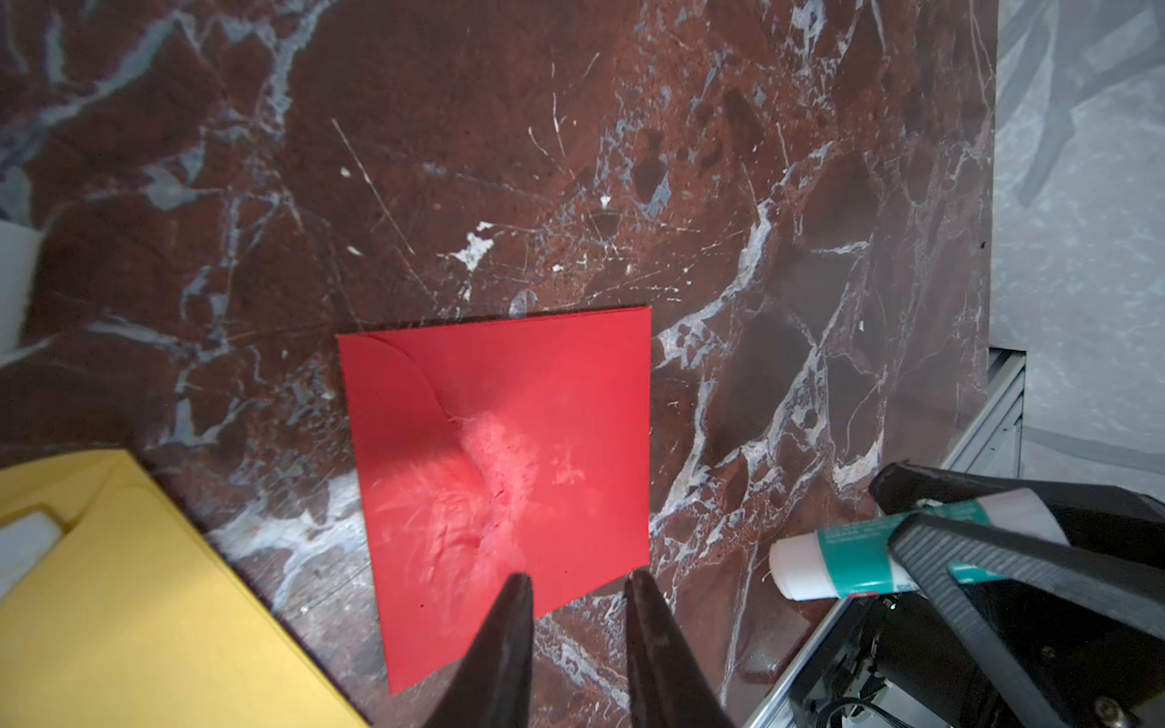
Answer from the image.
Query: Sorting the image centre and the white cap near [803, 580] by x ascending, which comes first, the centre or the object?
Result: The centre.
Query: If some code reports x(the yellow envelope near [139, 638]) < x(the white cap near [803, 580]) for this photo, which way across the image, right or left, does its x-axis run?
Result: Right.
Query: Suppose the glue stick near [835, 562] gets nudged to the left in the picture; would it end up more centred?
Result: Yes.
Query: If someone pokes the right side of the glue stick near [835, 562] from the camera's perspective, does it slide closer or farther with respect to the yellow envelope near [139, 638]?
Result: Closer.
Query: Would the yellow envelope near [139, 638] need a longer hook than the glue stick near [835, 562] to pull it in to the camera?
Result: No.
